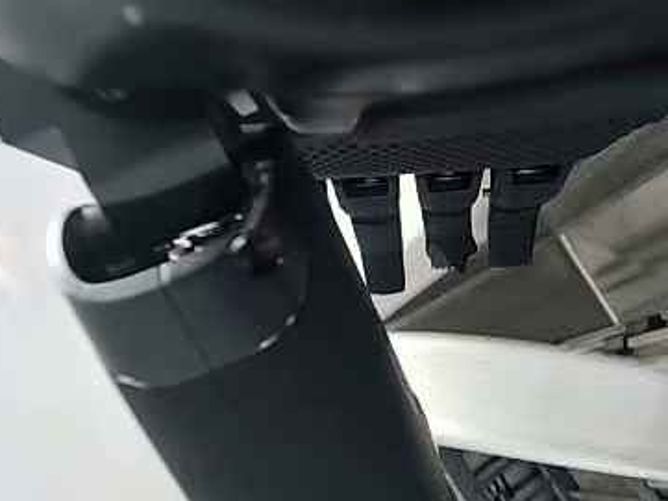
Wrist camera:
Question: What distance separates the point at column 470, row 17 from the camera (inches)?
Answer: 1.8 in

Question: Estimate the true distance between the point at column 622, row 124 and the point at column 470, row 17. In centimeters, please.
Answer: 3.2 cm

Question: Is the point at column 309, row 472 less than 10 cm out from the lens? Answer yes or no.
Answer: yes

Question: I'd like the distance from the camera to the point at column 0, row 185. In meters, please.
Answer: 0.504 m

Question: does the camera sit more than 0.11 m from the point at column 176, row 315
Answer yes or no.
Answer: no

